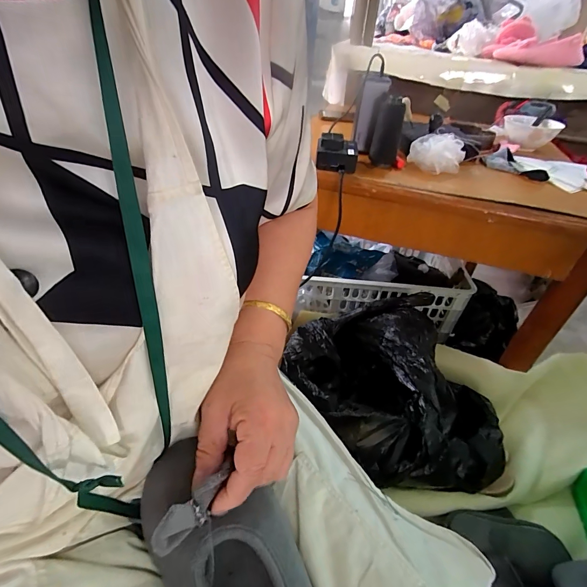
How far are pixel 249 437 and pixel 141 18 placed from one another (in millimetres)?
244

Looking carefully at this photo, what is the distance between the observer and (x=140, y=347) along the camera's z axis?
20.4 centimetres

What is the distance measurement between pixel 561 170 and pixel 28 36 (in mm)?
860

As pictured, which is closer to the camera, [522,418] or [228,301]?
[228,301]

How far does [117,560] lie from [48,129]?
293mm

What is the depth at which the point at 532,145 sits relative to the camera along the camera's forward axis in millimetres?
759

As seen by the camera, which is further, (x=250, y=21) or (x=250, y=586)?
(x=250, y=586)

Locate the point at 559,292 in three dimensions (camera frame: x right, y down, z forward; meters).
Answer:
(0.484, -0.002, 0.613)

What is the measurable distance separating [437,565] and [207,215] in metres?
0.338

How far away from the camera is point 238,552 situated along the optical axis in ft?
0.877

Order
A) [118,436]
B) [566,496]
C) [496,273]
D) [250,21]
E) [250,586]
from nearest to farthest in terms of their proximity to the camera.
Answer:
[250,21], [118,436], [250,586], [566,496], [496,273]

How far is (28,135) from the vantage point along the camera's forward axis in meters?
0.131

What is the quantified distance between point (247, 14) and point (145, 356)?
0.201 meters

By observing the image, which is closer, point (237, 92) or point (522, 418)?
point (237, 92)

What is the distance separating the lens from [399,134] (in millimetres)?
614

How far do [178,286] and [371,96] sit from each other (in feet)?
1.991

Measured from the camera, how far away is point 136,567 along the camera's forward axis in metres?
0.254

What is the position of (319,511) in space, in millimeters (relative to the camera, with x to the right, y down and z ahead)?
(23, 189, 292)

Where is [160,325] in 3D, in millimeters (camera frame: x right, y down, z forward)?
(-80, 19, 203)

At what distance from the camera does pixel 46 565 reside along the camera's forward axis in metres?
0.238

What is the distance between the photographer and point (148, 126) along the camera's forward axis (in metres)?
0.158

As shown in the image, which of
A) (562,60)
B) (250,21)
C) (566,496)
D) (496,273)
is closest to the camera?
(250,21)

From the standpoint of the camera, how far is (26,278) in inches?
5.94
